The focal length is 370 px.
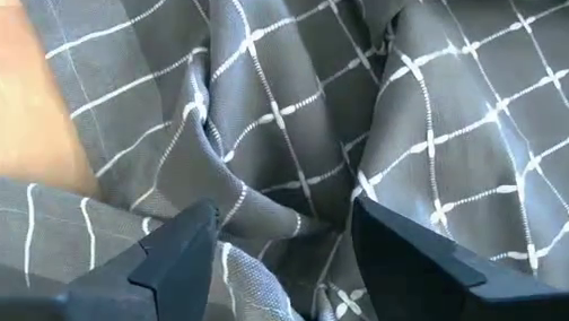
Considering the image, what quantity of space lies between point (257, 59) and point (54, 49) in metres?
0.10

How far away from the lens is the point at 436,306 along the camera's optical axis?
0.219ft

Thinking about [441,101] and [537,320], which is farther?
[441,101]

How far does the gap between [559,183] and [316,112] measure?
0.12 meters

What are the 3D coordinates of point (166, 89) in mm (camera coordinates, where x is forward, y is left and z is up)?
(163, 54, 32)

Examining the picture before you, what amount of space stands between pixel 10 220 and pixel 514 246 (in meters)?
0.21

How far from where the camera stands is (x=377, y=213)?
0.09 m

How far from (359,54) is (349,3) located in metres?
0.02

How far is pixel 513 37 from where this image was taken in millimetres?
176

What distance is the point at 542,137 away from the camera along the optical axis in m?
0.17

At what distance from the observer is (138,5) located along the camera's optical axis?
0.17m

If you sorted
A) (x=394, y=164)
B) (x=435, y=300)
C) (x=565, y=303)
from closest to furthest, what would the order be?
(x=565, y=303), (x=435, y=300), (x=394, y=164)

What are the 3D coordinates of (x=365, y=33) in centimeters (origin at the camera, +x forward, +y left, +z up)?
(16.8, -3.6, 5.8)

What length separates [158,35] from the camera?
6.54 inches

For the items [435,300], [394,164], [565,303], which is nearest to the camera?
[565,303]

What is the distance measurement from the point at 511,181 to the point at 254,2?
0.13m

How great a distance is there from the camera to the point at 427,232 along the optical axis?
8.3 centimetres

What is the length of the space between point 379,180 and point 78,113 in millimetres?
133

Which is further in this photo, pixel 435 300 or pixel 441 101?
pixel 441 101

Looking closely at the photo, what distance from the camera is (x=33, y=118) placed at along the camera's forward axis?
0.16 meters

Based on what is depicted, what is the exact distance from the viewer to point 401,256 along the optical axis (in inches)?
3.09

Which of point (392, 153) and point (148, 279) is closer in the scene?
point (148, 279)

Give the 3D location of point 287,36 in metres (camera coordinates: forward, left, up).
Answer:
(0.148, -0.001, 0.050)
